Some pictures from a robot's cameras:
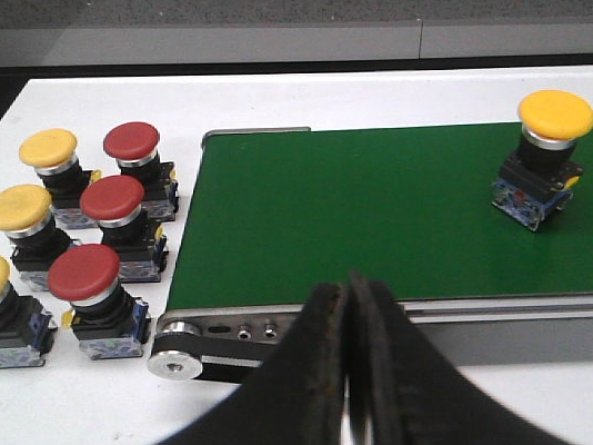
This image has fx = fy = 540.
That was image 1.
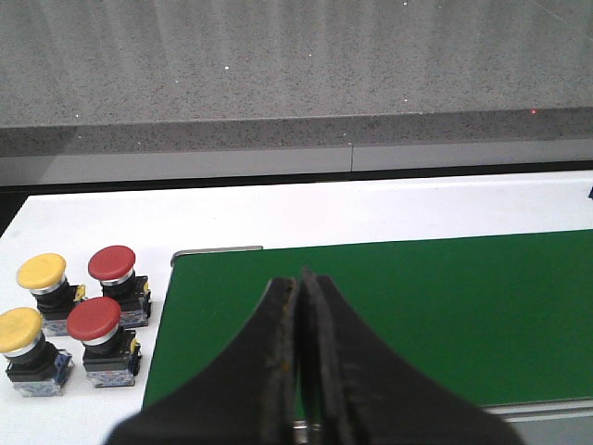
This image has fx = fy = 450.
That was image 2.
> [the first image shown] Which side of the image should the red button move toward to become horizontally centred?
Right.
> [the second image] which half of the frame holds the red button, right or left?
Left.
